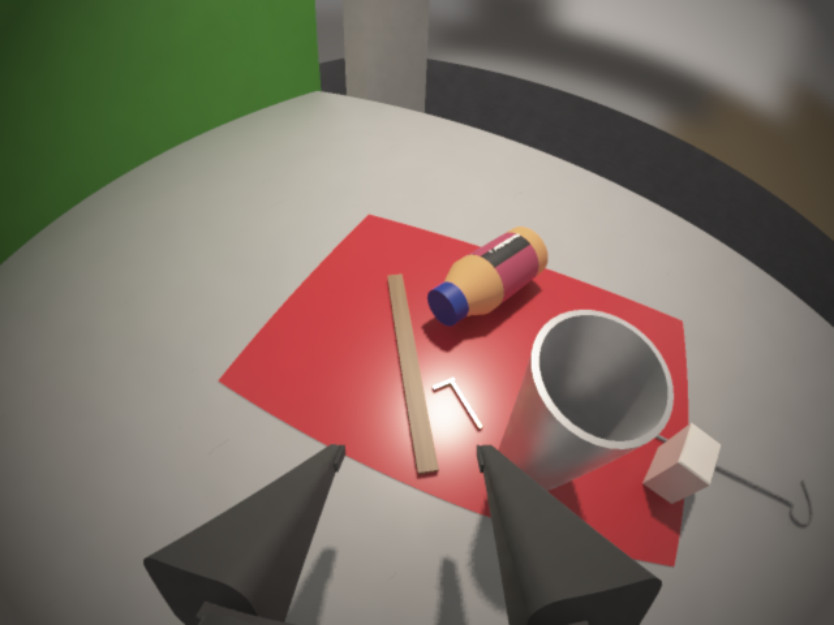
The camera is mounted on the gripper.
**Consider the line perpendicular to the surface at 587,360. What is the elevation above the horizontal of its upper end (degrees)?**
about 6 degrees

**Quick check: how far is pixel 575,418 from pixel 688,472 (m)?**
about 0.083 m

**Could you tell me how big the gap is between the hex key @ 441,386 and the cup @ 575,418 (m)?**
about 0.015 m

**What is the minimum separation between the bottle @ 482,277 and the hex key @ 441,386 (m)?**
about 0.038 m

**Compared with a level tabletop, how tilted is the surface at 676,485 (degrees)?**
about 90 degrees

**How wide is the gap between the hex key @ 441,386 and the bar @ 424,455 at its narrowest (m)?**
about 0.006 m

